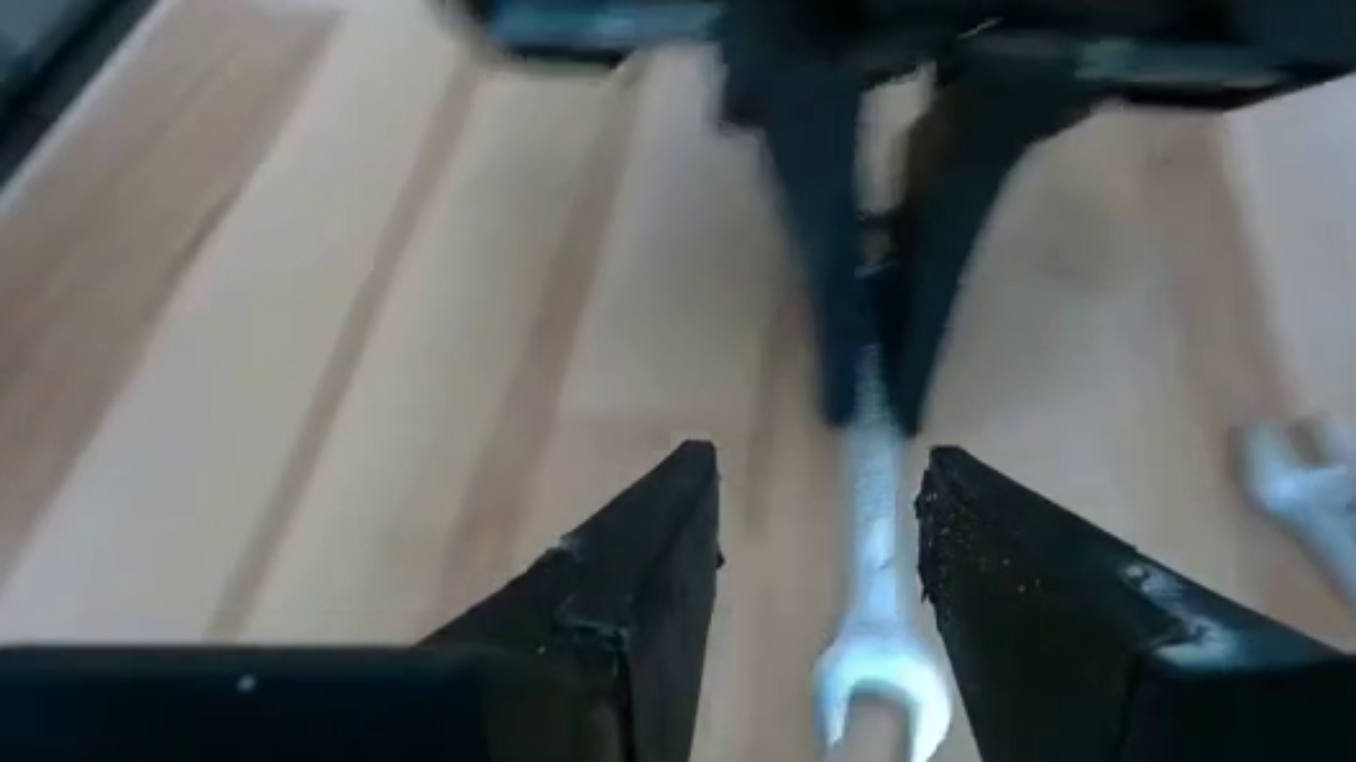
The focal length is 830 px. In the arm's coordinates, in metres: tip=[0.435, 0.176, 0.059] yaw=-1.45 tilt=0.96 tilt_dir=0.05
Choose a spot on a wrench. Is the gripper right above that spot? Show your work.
Wrench: at (1308, 476)
Going straight down, the gripper lands at: (763, 617)
Offset right in the image ≈ 0.125 m
Offset up in the image ≈ 0.033 m
Image right, in the arm's axes = (cos(yaw), sin(yaw)) = (cos(-1.45), sin(-1.45)) = (0.121, -0.993)
Image up, in the arm's axes = (-sin(yaw), cos(yaw)) = (0.993, 0.121)
Move = offset right * image right + offset up * image up = 0.125 * (0.121, -0.993) + 0.033 * (0.993, 0.121) = (0.048, -0.120) m
Goal = tip + move = (0.435, 0.176) + (0.048, -0.120) = (0.483, 0.056) m
Distance to move = sqrt(0.048^2 + (-0.120)^2) = 0.129 m
Lined up (within 0.02 m)? 0.129 >= 0.02, so no
